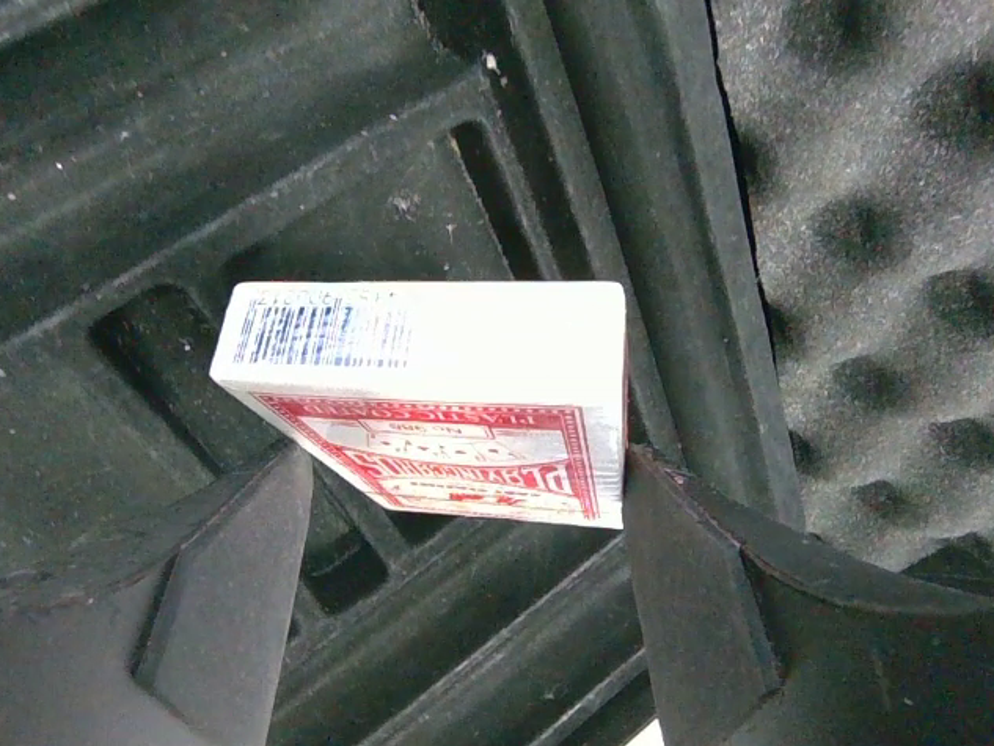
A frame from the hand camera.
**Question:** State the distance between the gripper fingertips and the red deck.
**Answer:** 5.0 cm.

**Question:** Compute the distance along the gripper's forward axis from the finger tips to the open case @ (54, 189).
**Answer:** 3.0 cm.

